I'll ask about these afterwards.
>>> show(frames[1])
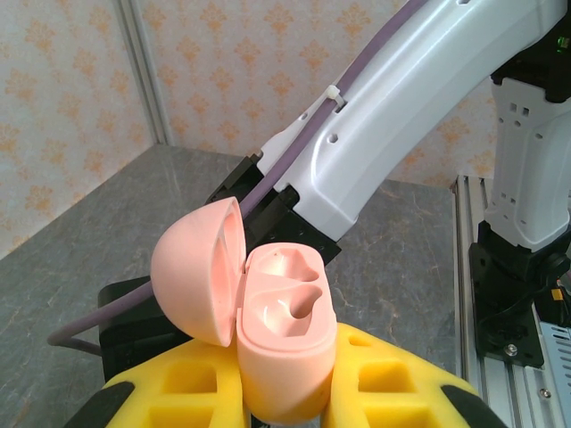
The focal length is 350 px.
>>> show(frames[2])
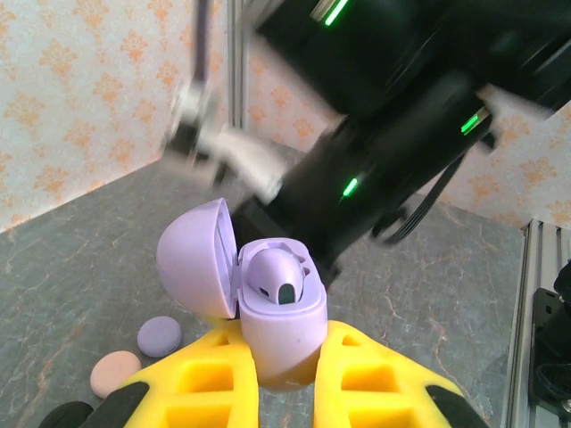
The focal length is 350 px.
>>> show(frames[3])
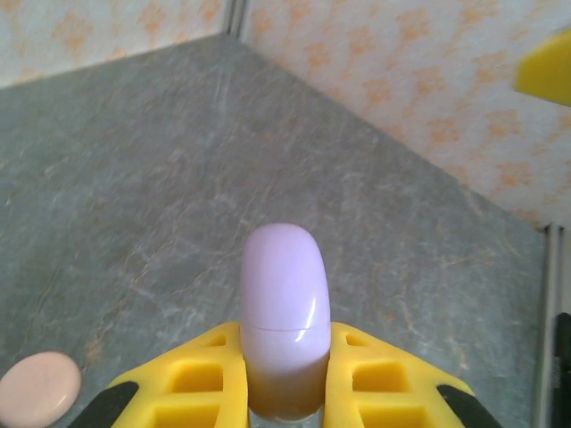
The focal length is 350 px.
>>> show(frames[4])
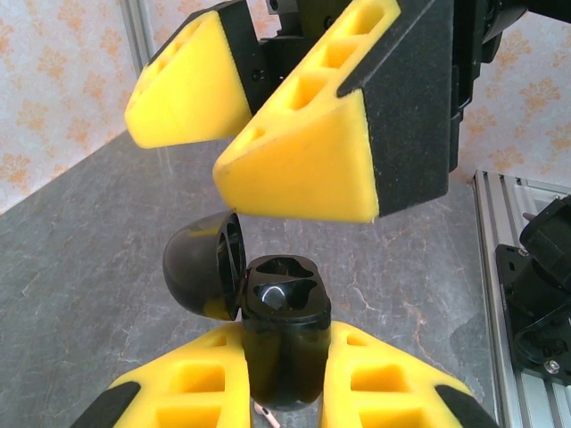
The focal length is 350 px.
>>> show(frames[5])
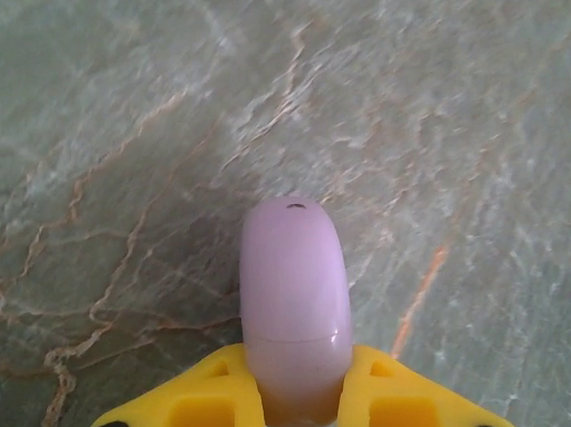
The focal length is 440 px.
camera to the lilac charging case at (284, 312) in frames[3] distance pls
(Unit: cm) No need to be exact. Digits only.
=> 7
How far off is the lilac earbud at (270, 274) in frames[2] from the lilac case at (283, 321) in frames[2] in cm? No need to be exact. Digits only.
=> 1
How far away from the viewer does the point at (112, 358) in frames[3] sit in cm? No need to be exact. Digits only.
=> 28
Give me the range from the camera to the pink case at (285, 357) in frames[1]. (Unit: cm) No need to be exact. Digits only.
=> 6
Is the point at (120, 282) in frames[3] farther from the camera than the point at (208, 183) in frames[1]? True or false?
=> False.
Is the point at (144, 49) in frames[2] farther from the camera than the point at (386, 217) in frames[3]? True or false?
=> True.
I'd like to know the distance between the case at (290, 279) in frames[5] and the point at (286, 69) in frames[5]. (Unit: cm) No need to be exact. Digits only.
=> 8
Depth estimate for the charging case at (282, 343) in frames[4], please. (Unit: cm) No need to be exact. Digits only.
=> 7
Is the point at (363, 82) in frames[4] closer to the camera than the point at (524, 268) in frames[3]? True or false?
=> True.
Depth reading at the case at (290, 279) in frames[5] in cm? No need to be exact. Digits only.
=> 7
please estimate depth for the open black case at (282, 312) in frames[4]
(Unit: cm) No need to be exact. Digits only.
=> 7
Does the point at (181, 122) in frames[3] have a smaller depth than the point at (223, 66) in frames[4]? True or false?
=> False.
